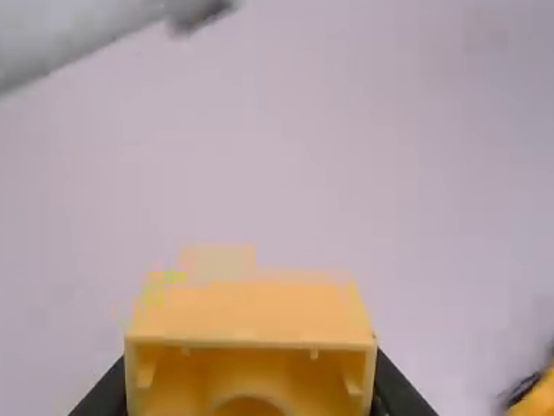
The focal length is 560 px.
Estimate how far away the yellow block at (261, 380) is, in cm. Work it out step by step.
Real span ≈ 3.4 cm
Edge pixels: (124, 380), (374, 380)
Span in pixels = 374 - 124 = 250 px
Distance = focal length * real span / span in pixels = 560 * 3.4 / 250 = 7.6 cm
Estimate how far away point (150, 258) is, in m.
0.354
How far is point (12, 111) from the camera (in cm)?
41.4
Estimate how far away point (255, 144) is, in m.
0.398
